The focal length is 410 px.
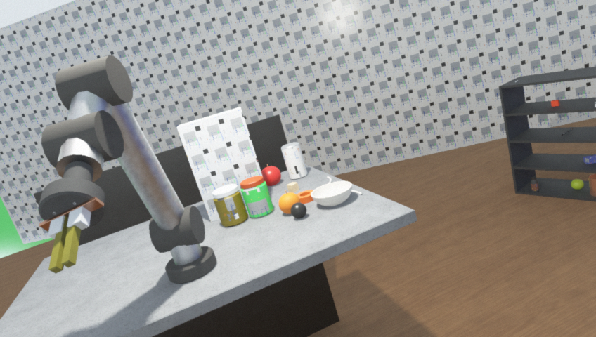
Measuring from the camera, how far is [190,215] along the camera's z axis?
0.894 metres

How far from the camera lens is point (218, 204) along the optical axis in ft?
3.783

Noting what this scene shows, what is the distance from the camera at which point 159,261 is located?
1.071 m

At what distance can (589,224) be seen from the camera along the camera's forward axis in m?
2.241

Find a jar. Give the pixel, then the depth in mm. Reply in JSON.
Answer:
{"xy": [230, 206], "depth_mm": 1148}

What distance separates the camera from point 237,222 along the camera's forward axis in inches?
45.73

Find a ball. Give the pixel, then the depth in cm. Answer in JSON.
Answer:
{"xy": [298, 210], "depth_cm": 106.1}

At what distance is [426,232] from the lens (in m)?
2.670

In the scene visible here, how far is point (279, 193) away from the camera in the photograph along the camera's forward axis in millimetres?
1351

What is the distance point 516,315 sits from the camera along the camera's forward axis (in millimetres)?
1746

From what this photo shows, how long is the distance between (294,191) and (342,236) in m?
0.425

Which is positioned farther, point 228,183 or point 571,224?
point 571,224

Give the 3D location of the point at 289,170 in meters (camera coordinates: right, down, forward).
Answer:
(-0.031, 0.009, 1.453)

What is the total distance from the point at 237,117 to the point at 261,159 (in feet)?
1.939

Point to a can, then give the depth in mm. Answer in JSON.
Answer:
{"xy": [294, 161], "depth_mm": 1431}

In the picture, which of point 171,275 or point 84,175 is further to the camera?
point 171,275

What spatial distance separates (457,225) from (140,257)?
2.101 metres

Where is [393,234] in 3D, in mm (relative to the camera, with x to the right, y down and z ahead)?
(644, 446, 2757)

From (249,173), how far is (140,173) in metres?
0.469

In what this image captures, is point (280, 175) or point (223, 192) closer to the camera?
point (223, 192)
